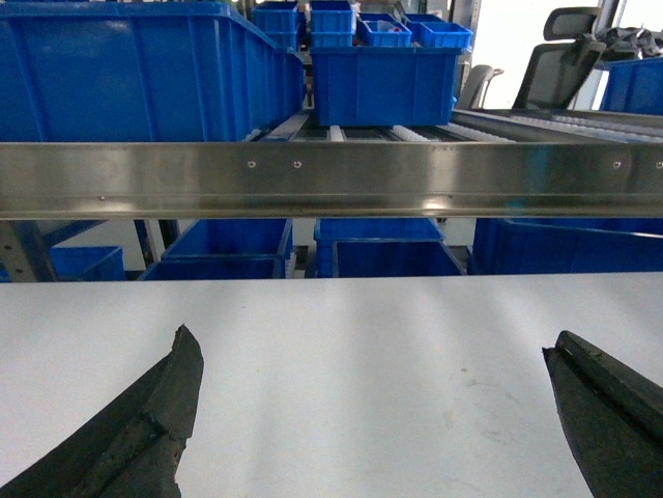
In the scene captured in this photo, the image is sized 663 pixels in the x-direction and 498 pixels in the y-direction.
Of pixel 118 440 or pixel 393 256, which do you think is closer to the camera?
pixel 118 440

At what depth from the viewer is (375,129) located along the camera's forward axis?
3.298 ft

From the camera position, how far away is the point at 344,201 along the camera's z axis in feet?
1.814

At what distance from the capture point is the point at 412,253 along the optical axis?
129.9cm

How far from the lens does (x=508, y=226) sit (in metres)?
0.885

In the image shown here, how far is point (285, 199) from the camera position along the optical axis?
1.787 ft

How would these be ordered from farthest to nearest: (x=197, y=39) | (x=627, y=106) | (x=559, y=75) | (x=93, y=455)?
1. (x=559, y=75)
2. (x=627, y=106)
3. (x=197, y=39)
4. (x=93, y=455)

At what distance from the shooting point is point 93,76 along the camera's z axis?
483 millimetres

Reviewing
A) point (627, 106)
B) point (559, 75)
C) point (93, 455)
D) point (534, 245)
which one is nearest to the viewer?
point (93, 455)

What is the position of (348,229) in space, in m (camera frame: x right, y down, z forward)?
(0.032, -0.110, 1.572)

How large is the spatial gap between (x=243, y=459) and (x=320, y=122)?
800mm

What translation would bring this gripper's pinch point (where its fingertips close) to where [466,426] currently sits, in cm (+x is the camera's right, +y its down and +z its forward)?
(10.6, 13.0, 28.0)

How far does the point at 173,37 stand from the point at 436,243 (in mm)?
972

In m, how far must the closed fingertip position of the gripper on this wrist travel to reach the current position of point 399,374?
0.353

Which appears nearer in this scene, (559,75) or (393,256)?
(393,256)

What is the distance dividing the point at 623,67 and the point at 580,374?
1535 millimetres

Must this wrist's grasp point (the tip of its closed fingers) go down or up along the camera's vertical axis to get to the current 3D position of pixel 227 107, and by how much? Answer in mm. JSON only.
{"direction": "up", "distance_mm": 210}

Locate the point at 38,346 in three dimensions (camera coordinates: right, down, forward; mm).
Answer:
(-338, 98, 469)

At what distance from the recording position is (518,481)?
0.336 meters

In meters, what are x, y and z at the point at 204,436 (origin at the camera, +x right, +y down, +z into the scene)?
(-0.119, 0.156, 0.369)

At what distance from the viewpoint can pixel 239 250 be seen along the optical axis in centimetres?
163.7

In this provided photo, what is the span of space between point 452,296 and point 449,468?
9.85 inches

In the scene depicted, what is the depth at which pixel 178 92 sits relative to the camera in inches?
19.35

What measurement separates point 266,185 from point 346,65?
52.8cm

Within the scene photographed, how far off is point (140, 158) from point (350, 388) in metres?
0.366

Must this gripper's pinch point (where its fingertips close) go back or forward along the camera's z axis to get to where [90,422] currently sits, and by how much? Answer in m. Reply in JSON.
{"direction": "back", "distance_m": 0.023}

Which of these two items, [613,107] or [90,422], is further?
[613,107]
